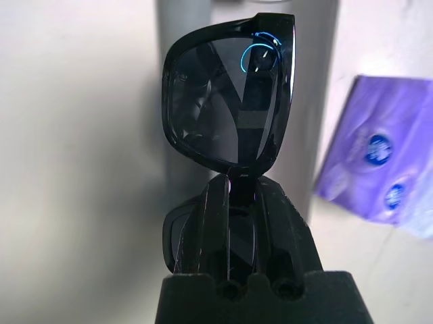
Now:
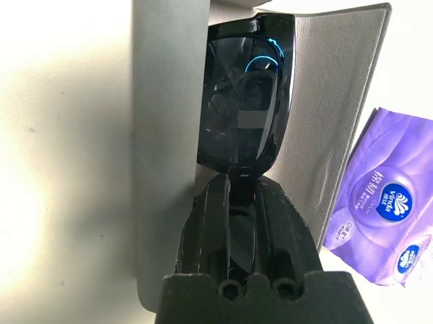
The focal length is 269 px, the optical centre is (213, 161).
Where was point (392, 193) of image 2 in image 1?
[374, 143]
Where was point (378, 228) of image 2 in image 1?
[366, 174]
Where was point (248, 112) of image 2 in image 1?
moved
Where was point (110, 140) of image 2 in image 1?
[146, 104]
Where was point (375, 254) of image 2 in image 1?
[366, 196]
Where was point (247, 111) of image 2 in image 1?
moved
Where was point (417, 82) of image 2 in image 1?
[391, 52]
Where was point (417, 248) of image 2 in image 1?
[401, 187]
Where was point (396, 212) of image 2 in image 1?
[380, 158]
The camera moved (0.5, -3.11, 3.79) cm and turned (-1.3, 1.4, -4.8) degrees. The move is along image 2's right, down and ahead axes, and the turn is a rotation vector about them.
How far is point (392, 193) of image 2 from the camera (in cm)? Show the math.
Match in image 1: (374, 143)
Lens distortion: small
Corrected for the turn = (374, 143) rotated by (1.3, -1.4, 4.8) degrees = (367, 150)
Disparity in y = 150 - 193 = -43 px
Pixels from centre = 150 - 161 = -11 px
Depth = (focal length * move down - pixels from centre * move ahead) / disparity = (269 * (-3.11) - (-11) * 3.79) / (-43) = (-836.59 - (-41.69)) / (-43) = -794.9 / (-43) = 18.5 cm
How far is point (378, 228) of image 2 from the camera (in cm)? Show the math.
Match in image 1: (366, 174)
Lens distortion: small
Corrected for the turn = (366, 174) rotated by (1.3, -1.4, 4.8) degrees = (356, 180)
Disparity in y = 180 - 228 = -48 px
Pixels from centre = 180 - 161 = 19 px
Depth = (focal length * move down - pixels from centre * move ahead) / disparity = (269 * (-3.11) - 19 * 3.79) / (-48) = (-836.59 - 72.01) / (-48) = -908.6 / (-48) = 18.9 cm
